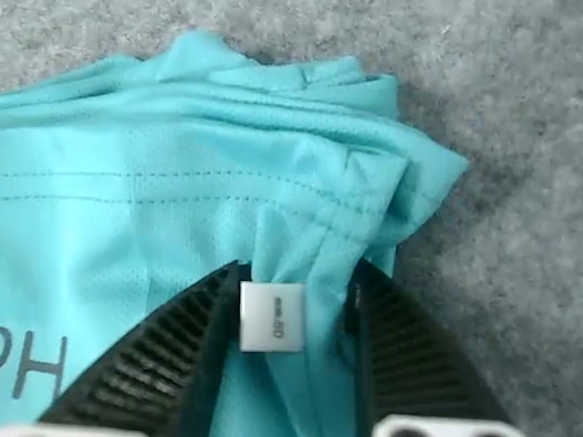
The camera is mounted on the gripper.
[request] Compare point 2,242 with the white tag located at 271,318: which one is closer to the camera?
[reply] It's the white tag located at 271,318.
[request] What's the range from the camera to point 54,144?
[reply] Depth: 14.2 cm.
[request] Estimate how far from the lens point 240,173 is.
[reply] Its depth is about 13.5 cm.
